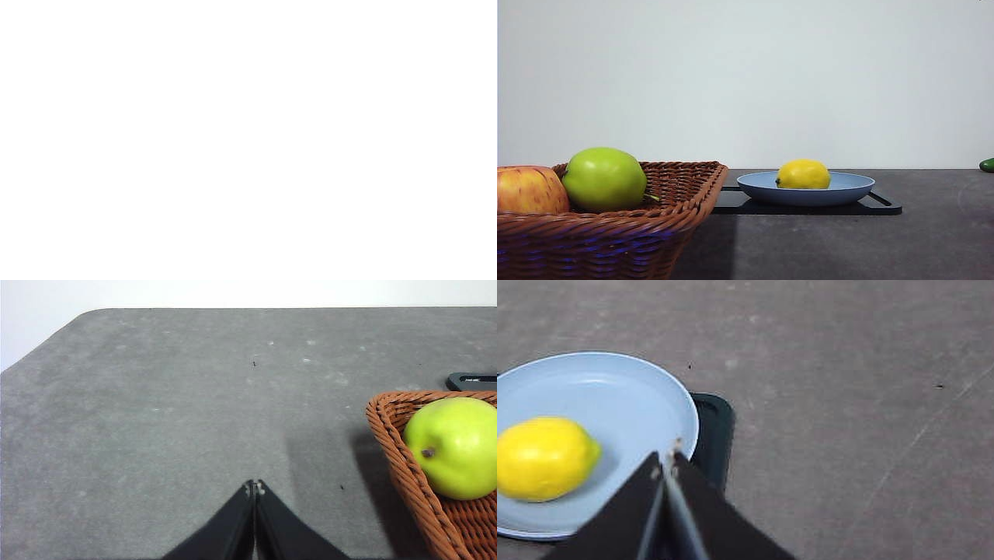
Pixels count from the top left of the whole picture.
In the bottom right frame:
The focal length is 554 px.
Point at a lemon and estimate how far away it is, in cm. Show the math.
Pixel: (540, 456)
Opposite edges: (523, 421), (560, 497)
Apparent size = sqrt((560 - 523)**2 + (497 - 421)**2) = 85 px
Physical size ~ 5.9 cm
Depth = focal length * physical size / apparent size = 554 * 5.9 / 85 = 38.5 cm
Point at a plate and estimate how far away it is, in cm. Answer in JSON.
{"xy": [607, 391], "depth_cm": 49.6}
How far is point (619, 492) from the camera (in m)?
0.11
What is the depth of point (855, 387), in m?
0.51
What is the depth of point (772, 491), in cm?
41.7
